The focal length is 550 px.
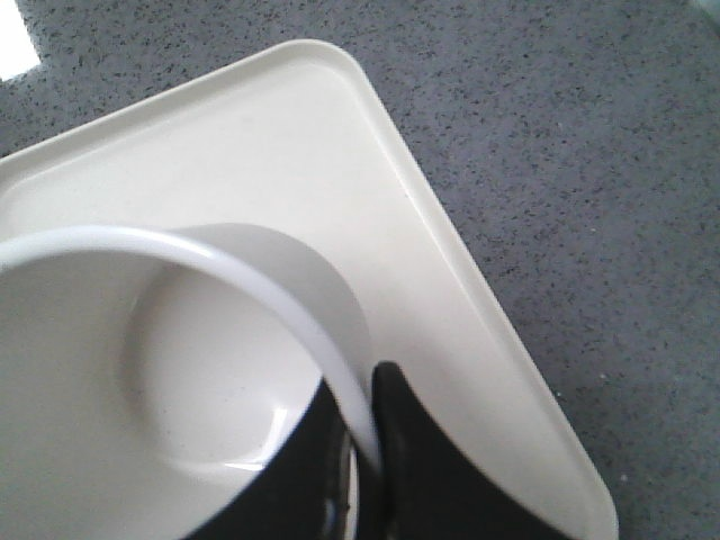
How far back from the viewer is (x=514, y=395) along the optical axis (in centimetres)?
27.1

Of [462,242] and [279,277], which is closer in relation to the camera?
[279,277]

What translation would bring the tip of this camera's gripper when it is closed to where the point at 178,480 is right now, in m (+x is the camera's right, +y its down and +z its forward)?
(-0.055, 0.033, 0.045)

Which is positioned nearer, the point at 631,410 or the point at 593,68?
the point at 631,410

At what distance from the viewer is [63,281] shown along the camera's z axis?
0.122 m

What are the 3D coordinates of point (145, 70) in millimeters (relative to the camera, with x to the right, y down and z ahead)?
(-118, -104, 312)

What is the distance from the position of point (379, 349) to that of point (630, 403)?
0.414 ft

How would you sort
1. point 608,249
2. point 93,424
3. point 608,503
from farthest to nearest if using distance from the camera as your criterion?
point 608,249
point 608,503
point 93,424

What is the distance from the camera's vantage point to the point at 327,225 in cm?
29.0

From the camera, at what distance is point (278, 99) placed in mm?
308

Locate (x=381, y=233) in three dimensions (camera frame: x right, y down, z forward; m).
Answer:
(0.013, -0.012, 0.290)

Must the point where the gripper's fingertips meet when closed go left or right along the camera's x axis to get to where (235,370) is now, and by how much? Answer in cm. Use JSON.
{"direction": "left", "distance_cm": 4.1}

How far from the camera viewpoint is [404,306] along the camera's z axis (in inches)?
11.04

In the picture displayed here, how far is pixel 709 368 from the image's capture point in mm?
281

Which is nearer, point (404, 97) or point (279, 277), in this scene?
point (279, 277)

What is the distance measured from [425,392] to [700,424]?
0.446 feet

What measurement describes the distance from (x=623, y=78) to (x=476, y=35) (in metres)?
0.088

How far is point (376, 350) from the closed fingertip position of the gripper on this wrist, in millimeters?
159

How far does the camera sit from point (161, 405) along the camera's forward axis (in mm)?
170

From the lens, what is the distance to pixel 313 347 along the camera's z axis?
0.090 metres

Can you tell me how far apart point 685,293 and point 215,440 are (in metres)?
0.249

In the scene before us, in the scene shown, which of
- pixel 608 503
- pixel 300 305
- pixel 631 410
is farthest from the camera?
pixel 631 410

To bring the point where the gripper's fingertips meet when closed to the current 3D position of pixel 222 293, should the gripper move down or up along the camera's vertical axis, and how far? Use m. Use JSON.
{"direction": "up", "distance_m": 0.021}

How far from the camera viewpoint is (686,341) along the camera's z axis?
28.5 cm

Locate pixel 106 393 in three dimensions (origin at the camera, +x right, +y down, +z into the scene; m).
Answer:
(-0.071, 0.039, 0.159)

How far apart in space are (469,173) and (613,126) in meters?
0.088

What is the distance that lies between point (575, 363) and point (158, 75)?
0.271 m
